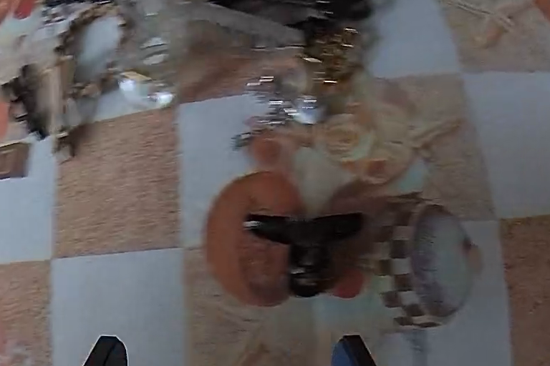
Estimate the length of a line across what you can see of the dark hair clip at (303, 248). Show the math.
Physical size ~ 2.9 cm
Endpoints: (303, 217), (304, 297)
Apparent size = sqrt((304 - 303)**2 + (297 - 217)**2) = 80 px
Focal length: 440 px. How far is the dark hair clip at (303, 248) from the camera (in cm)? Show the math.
Distance from the camera = focal length * physical size / apparent size = 440 * 2.9 / 80 = 15.9 cm
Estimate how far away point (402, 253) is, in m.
0.16
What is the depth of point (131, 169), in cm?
19.3
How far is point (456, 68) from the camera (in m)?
0.17
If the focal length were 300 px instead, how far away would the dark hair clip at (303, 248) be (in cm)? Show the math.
Distance from the camera = focal length * physical size / apparent size = 300 * 2.9 / 80 = 10.9 cm
